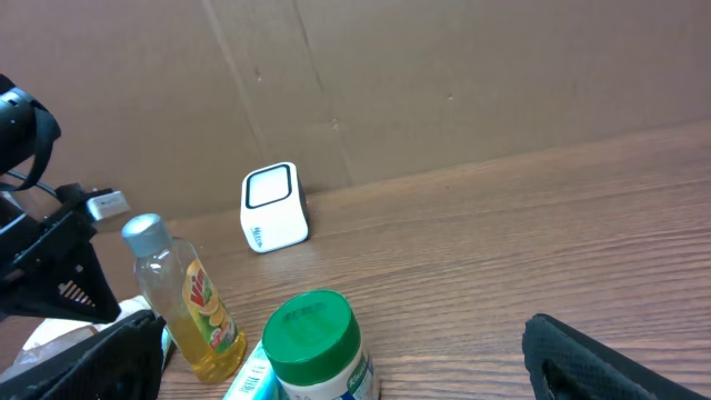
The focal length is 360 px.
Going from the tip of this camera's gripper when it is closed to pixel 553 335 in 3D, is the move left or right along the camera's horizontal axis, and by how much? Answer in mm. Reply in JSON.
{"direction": "right", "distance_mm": 47}

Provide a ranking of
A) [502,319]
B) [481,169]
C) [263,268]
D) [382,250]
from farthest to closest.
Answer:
[481,169]
[263,268]
[382,250]
[502,319]

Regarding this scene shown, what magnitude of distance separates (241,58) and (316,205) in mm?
272

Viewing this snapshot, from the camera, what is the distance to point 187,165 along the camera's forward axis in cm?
71.1

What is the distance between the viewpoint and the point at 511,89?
1.779 ft

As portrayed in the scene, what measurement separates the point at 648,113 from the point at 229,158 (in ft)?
2.27

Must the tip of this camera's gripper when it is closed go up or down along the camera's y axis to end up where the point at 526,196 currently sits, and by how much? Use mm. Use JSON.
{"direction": "up", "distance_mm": 38}

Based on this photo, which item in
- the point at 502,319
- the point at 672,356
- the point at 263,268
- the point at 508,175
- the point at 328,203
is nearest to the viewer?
the point at 672,356

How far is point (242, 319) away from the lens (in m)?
0.41

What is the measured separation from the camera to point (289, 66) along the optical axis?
583 millimetres

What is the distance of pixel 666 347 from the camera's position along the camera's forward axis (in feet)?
0.82

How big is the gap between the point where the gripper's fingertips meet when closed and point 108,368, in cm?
5.5

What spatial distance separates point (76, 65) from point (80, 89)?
1.77 inches

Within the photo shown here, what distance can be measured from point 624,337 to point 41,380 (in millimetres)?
332

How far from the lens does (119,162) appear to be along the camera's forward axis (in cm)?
74.1

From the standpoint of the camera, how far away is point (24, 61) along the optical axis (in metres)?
0.67

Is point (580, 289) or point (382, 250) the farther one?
point (382, 250)

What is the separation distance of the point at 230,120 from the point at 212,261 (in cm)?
25.6

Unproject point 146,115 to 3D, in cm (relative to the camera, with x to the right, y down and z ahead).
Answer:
(-38.9, -15.7, 67.4)

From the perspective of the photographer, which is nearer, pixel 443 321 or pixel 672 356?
pixel 672 356

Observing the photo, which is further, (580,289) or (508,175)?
(508,175)

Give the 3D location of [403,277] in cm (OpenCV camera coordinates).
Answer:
(5.6, 8.6, 39.3)

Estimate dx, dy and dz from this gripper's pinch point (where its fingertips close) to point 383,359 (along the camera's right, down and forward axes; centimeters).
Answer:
(2.7, 10.3, 21.1)

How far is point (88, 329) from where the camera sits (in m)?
0.42

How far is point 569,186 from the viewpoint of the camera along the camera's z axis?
0.46 m

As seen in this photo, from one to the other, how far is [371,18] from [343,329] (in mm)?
458

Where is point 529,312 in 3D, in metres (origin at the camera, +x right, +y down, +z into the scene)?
(0.151, 0.098, 0.306)
